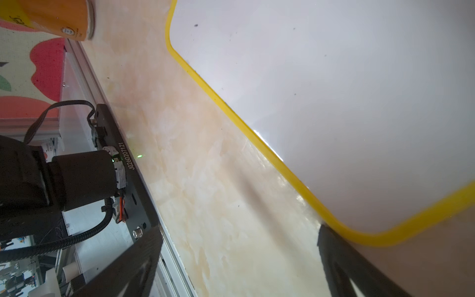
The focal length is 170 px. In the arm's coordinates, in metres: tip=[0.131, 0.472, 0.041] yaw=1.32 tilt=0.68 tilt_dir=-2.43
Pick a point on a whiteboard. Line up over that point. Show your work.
Whiteboard: at (347, 79)
Going straight down, the gripper lands at: (261, 216)
Error right in the picture ≈ 0.047 m
Error up in the picture ≈ 0.082 m
Picture right, in the arm's axes = (cos(yaw), sin(yaw)) = (cos(1.32), sin(1.32)) = (0.248, 0.969)
Picture up, in the arm's axes = (-sin(yaw), cos(yaw)) = (-0.969, 0.248)
Move = error right × picture right + error up × picture up = 0.047 × (0.248, 0.969) + 0.082 × (-0.969, 0.248) = (-0.068, 0.066) m
New position = tip + move = (0.131, 0.472) + (-0.068, 0.066) = (0.063, 0.538) m
Length of the move = √((-0.068)² + 0.066²) = 0.095 m
Lined up before moving (within 0.02 m)? 0.095 ≥ 0.02, so no
